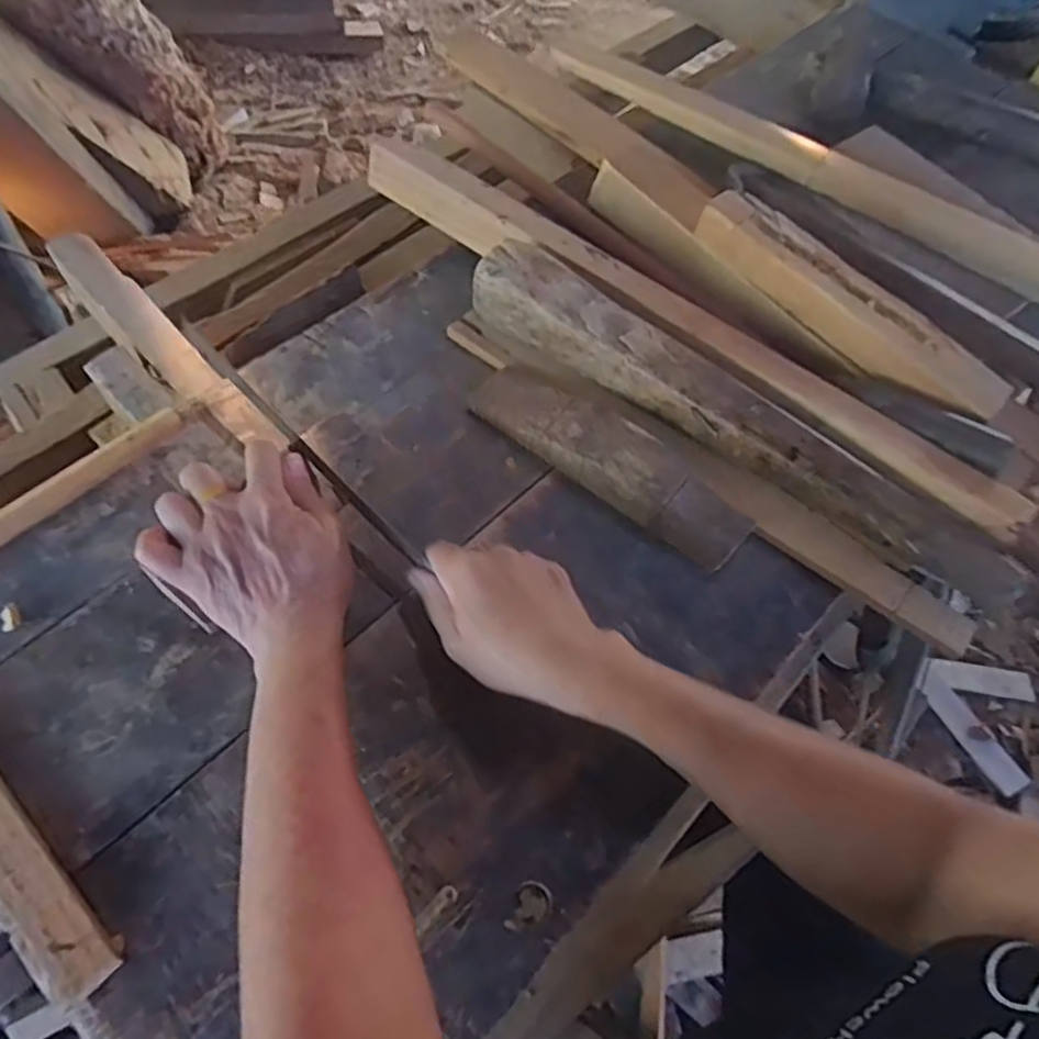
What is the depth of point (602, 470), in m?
0.484
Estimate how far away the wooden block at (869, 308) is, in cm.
54.9
